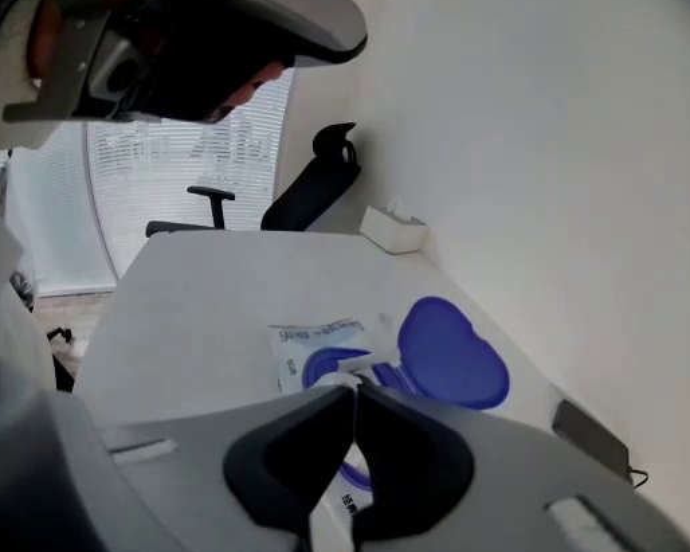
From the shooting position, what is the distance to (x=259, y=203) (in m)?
1.18

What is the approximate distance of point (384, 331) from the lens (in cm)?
25.1

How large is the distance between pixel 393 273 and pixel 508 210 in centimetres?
24.3

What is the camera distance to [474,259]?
14.35 inches

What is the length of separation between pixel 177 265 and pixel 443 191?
0.53m

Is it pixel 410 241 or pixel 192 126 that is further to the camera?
pixel 192 126

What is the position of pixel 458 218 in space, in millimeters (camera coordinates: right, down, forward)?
(243, -127, 393)

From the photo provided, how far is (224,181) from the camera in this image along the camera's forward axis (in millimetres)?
1065

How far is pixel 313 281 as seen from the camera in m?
0.30

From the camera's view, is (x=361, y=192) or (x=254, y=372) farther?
(x=361, y=192)

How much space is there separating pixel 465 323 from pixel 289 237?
346mm

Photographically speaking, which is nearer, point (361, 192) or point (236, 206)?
point (361, 192)

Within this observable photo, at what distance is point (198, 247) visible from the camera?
295 millimetres

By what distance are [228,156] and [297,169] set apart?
0.42 m

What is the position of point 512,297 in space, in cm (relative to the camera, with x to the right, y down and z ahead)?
(29.5, 3.6, 29.2)

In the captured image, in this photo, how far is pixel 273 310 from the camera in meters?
0.23

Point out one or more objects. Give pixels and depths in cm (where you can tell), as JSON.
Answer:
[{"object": "blue-lidded plastic pack", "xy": [312, 349], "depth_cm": 16.5}, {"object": "white wet wipe", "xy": [330, 540]}]

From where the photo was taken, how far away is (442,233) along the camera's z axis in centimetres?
43.7
